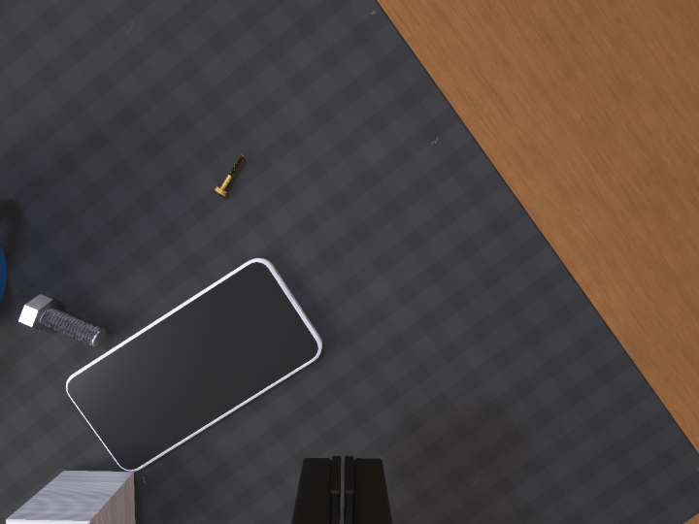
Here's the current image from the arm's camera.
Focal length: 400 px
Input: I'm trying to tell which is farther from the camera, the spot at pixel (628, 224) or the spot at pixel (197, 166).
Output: The spot at pixel (628, 224)
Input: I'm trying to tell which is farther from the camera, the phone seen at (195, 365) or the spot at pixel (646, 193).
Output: The spot at pixel (646, 193)
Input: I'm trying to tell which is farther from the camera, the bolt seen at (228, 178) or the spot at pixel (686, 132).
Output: The spot at pixel (686, 132)
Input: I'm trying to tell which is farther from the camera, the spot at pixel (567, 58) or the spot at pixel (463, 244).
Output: The spot at pixel (567, 58)
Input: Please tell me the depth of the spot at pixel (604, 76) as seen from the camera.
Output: 1097 mm
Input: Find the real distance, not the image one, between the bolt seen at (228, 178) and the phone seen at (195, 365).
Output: 118 mm
